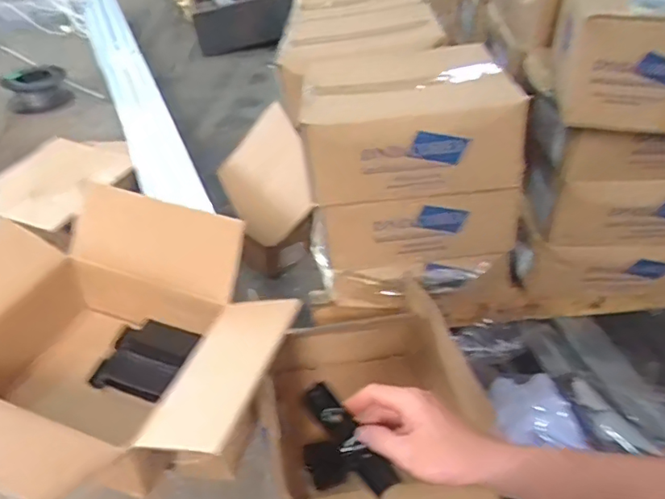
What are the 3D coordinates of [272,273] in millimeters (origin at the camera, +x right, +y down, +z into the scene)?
(-148, 59, 1344)

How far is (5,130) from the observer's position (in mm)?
1942

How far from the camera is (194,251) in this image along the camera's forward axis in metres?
0.882

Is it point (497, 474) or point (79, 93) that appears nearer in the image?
point (497, 474)

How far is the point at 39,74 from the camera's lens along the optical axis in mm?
2020

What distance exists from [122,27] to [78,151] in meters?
0.952

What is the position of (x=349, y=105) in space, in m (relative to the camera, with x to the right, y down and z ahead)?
(0.025, -0.217, 0.831)

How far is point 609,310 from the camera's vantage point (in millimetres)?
1120

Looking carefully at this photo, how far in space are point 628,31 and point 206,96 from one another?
1460mm

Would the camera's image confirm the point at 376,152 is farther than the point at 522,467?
Yes

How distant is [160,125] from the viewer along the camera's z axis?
1452mm

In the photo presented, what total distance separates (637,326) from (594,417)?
30.9 cm

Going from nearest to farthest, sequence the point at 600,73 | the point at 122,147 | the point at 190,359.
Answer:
the point at 600,73 → the point at 190,359 → the point at 122,147

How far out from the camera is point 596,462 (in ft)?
1.454

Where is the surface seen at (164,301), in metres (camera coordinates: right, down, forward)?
(-0.288, 0.088, 0.935)

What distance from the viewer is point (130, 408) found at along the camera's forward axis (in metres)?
0.878

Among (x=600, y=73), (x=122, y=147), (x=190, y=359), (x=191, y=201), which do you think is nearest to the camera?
(x=600, y=73)

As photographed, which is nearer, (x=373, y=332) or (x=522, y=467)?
(x=522, y=467)

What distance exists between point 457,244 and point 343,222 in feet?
0.631

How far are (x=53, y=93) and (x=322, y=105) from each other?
163.4 cm

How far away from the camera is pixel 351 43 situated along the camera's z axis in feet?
3.185

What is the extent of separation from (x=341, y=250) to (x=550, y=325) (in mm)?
441

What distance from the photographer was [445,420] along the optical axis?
0.481m
